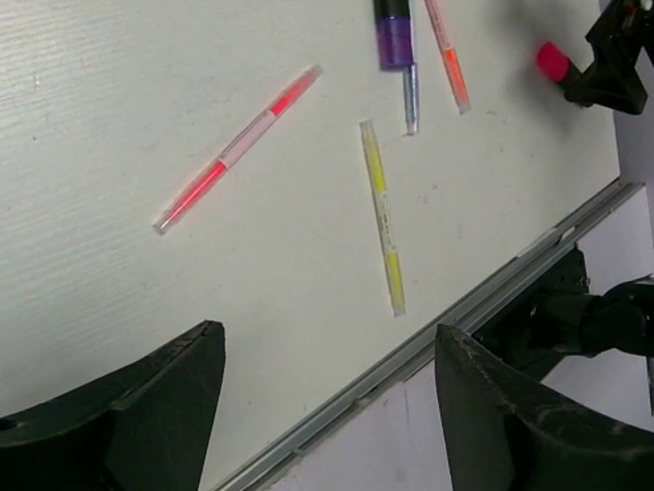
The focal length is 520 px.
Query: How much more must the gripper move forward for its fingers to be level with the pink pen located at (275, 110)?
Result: Roughly 211 mm
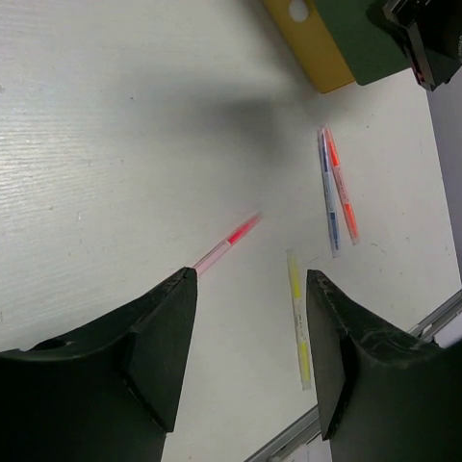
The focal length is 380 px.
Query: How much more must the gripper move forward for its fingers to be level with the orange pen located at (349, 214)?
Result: Roughly 239 mm
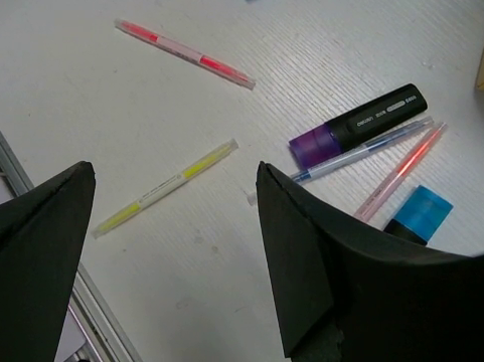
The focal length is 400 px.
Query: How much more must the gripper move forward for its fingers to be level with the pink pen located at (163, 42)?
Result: Roughly 217 mm
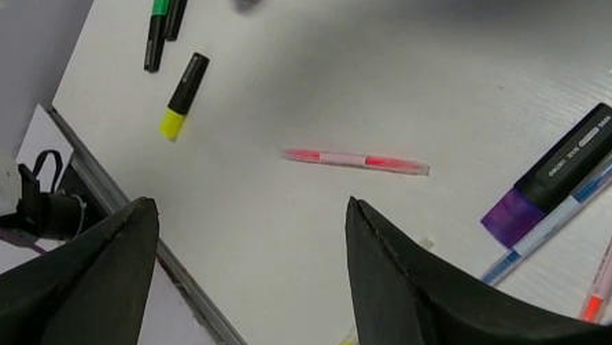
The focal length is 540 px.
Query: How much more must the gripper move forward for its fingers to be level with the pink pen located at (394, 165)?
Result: Roughly 175 mm
